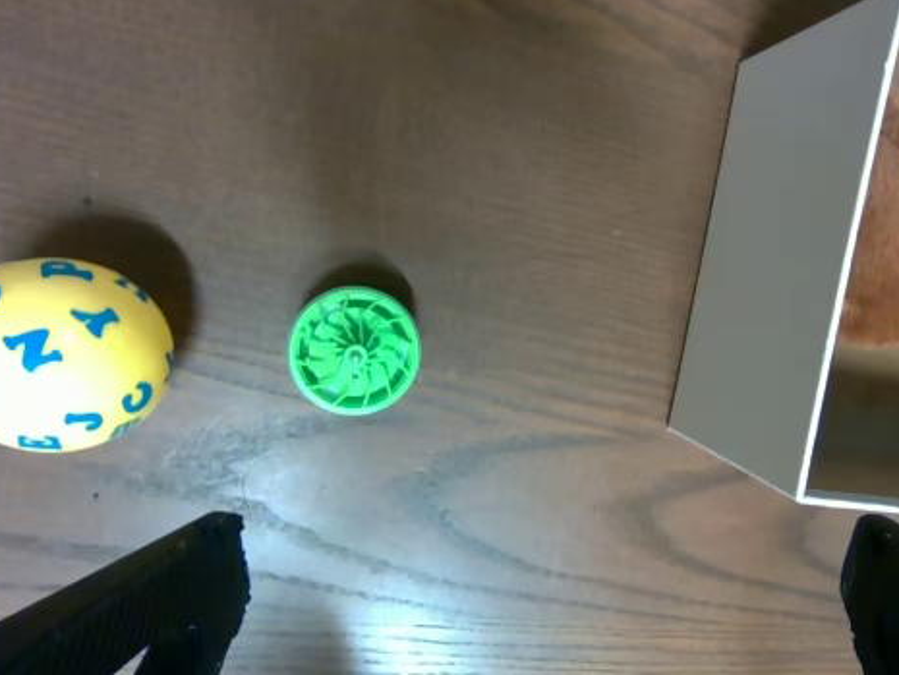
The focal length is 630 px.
Input: To approach the yellow lettered ball from the side facing the green disc, do I come in from the left or right, in the camera view?
Output: right
Input: After turning this image 90 degrees to the right, is the yellow lettered ball in the bottom or top half?
Output: top
Input: If someone crossed the green disc over to the gripper's opposite side, would it move right or left as seen by the camera?
Output: right
